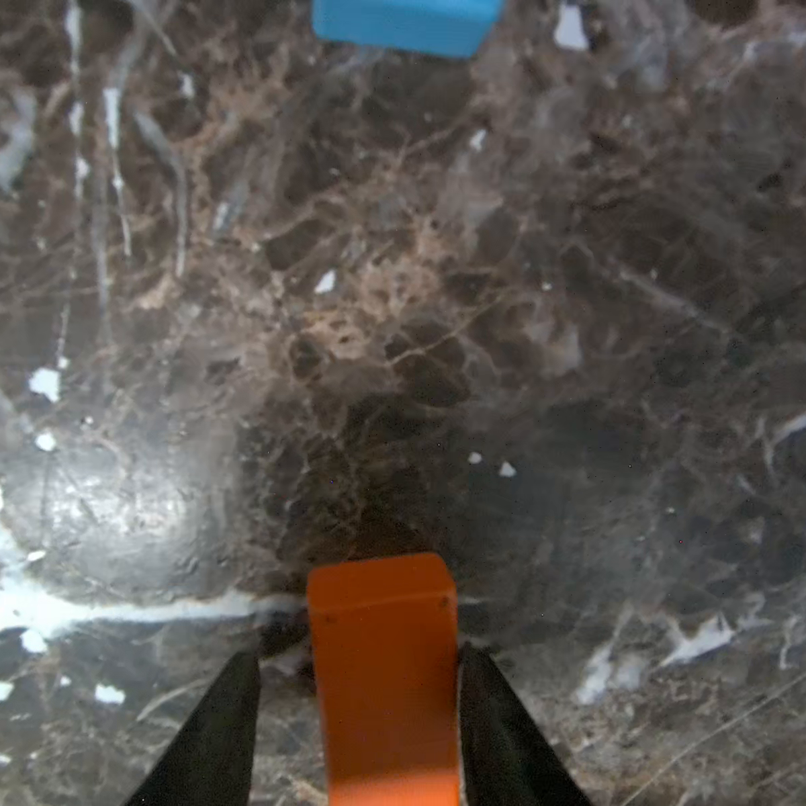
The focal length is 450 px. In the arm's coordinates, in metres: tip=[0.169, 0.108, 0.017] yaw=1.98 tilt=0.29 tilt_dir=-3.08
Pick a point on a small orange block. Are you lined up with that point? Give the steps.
Small orange block: pixel (383, 629)
Going straight down, the gripper lands at: (358, 672)
Gap right in the image ≈ 0.004 m
Gap up in the image ≈ 0.012 m
Image right, in the arm's axes = (cos(yaw), sin(yaw)) = (cos(1.98), sin(1.98)) = (-0.398, 0.917)
Image up, in the arm's axes = (-sin(yaw), cos(yaw)) = (-0.917, -0.398)
Move = gap right * image right + gap up * image up = 0.004 * (-0.398, 0.917) + 0.012 * (-0.917, -0.398) = (-0.013, -0.001) m
New position = tip + move = (0.169, 0.108) + (-0.013, -0.001) = (0.156, 0.107) m
Length of the move = sqrt((-0.013)^2 + (-0.001)^2) = 0.013 m
Lined up (within 0.02 m)? 0.013 < 0.02, so yes
